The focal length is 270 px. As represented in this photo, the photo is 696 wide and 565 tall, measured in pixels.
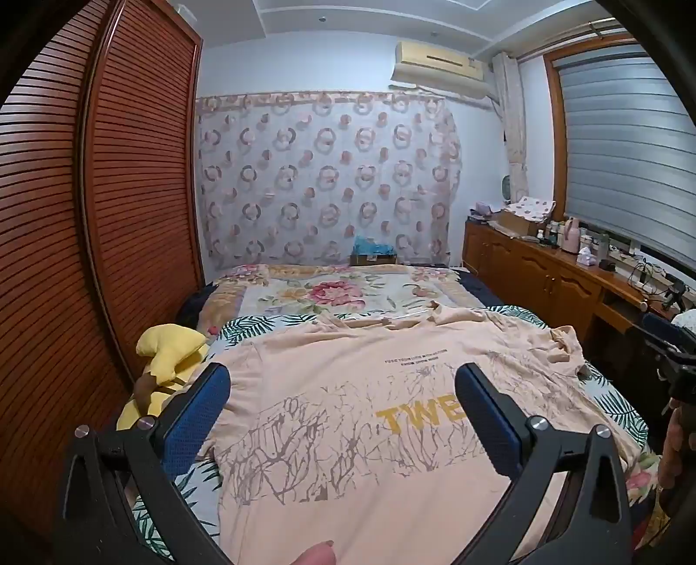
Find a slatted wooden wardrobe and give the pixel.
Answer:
(87, 217)

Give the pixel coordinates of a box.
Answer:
(373, 258)

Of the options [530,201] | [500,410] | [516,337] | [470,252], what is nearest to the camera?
[500,410]

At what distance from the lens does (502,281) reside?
5.709 ft

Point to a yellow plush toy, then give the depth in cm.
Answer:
[169,357], 45.0 cm

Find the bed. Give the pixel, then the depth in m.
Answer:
(330, 290), 1.285 m

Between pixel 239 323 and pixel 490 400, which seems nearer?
pixel 490 400

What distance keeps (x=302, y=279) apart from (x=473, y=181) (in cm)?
177.7

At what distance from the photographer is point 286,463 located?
214 millimetres

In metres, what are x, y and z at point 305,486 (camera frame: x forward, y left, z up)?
(0.192, 0.031, -0.167)

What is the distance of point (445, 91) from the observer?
5.536ft

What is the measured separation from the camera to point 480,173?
79.46 inches

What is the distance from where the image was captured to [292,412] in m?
0.278

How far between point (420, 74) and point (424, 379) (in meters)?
2.223

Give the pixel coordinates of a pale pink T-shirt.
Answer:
(348, 413)

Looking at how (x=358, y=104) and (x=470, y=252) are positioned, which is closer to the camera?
(x=358, y=104)

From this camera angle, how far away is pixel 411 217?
213.1 cm

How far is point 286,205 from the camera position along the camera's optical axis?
2.031 m

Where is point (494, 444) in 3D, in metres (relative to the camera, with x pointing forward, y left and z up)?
(0.068, -0.050, -0.049)

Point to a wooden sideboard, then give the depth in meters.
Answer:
(543,269), 1.305 meters

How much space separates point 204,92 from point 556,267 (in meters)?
2.837

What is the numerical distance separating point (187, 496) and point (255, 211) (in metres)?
2.109

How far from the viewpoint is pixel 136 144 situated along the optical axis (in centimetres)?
61.2
